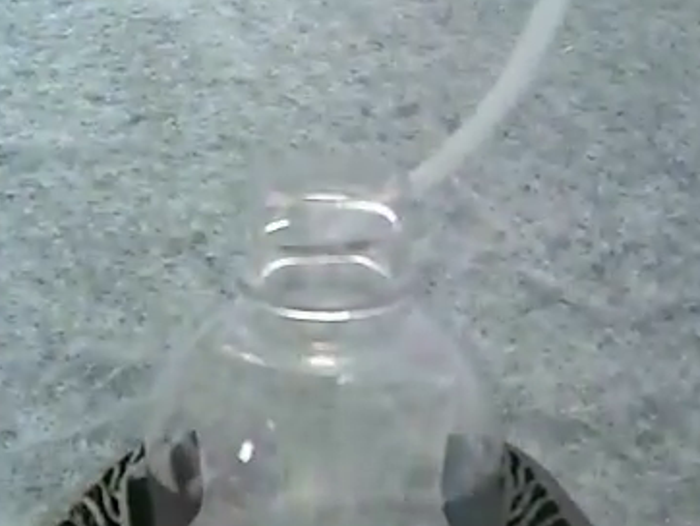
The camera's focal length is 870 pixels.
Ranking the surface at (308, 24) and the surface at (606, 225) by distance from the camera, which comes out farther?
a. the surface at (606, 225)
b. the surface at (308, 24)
b.
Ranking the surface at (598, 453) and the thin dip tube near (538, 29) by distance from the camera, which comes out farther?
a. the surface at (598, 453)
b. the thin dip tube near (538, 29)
b.
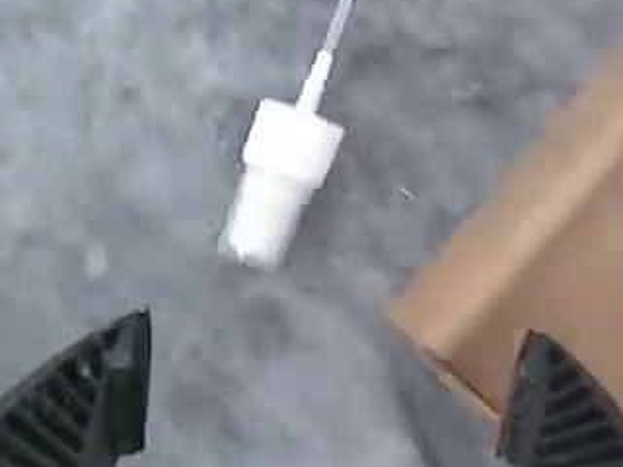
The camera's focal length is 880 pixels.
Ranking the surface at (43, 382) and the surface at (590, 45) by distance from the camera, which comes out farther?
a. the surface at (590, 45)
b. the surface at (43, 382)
a.
